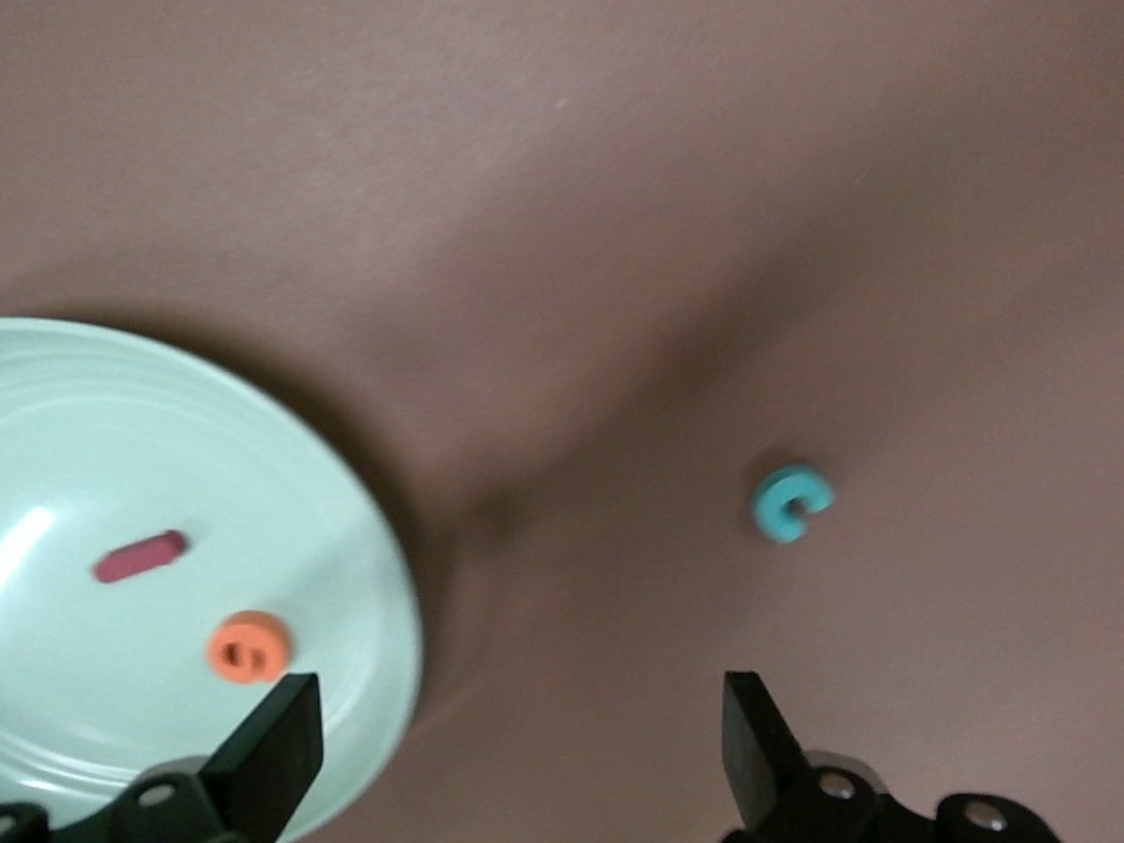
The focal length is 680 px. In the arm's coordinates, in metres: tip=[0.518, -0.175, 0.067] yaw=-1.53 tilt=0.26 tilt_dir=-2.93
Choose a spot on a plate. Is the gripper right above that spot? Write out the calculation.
Plate: pixel (134, 443)
Spot straight below the gripper: (526, 541)
Offset right in the picture ≈ -0.117 m
Offset up in the picture ≈ 0.044 m
Picture right, in the arm's axes = (cos(yaw), sin(yaw)) = (cos(-1.53), sin(-1.53)) = (0.041, -0.999)
Picture up, in the arm's axes = (-sin(yaw), cos(yaw)) = (0.999, 0.041)
Move = offset right · picture right + offset up · picture up = -0.117 · (0.041, -0.999) + 0.044 · (0.999, 0.041) = (0.039, 0.119) m
Goal = tip + move = (0.518, -0.175) + (0.039, 0.119) = (0.557, -0.056) m
Distance to move = √(0.039² + 0.119²) = 0.125 m
Lined up (within 0.02 m)? 0.125 ≥ 0.02, so no
